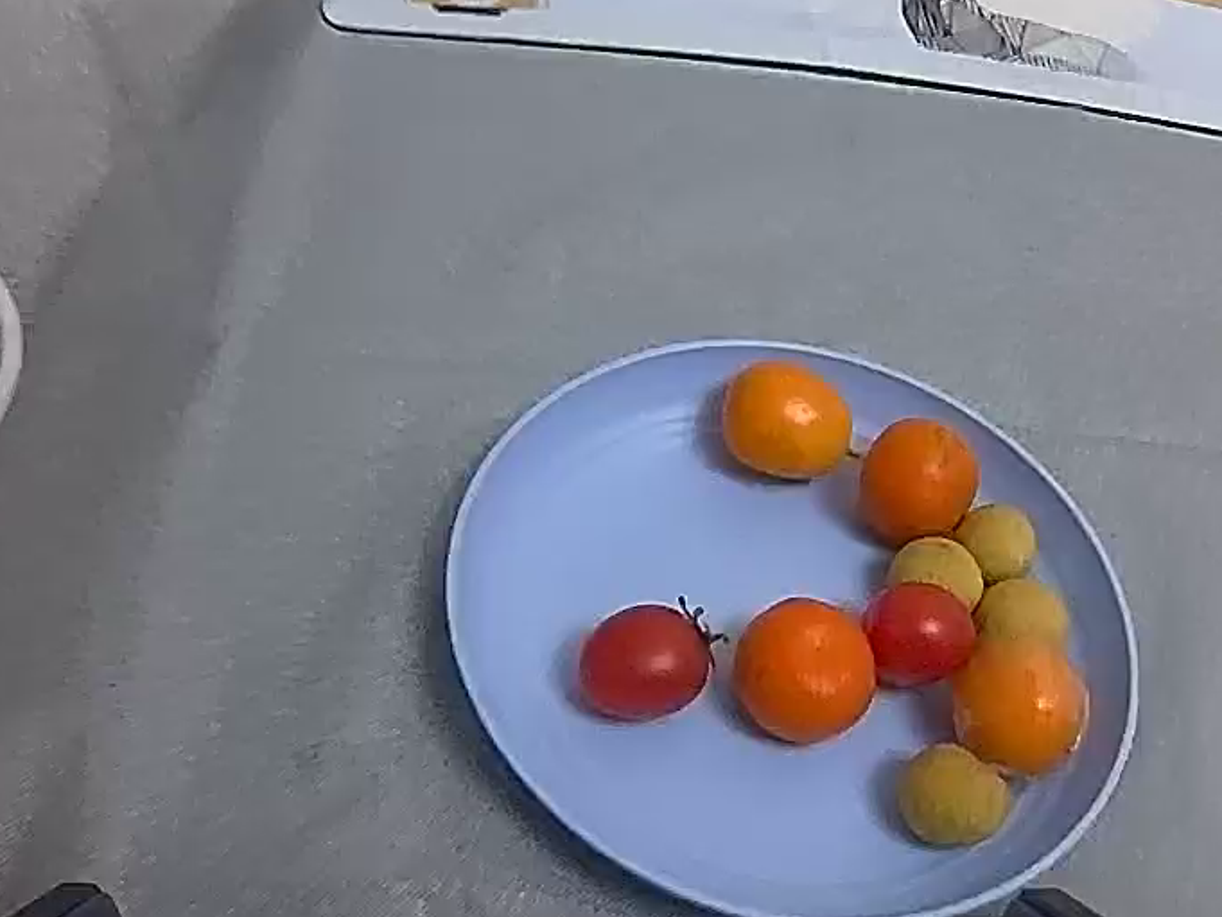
By true physical size, the smaller of the blue plate at pixel (612, 499) and the small oval orange fruit at pixel (912, 474) is the small oval orange fruit.
the on-screen vertical direction for getting the blue plate at pixel (612, 499) to the yellow fruit at pixel (951, 799) is down
To place the small oval orange fruit at pixel (912, 474) at the blue plate at pixel (612, 499), the robot would have to move it horizontally to the left in the image.
To place the blue plate at pixel (612, 499) at the yellow fruit at pixel (951, 799), the robot would have to move it horizontally to the right in the image.
